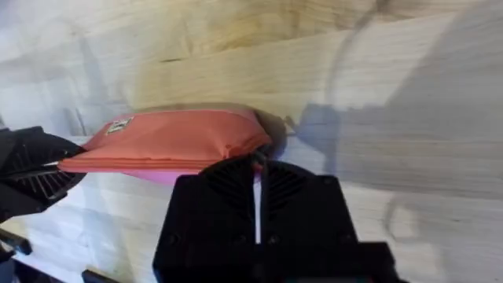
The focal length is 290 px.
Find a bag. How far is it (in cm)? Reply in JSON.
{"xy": [174, 137], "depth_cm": 25.9}
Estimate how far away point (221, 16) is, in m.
0.278
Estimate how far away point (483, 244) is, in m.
0.227
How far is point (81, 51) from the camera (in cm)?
39.4
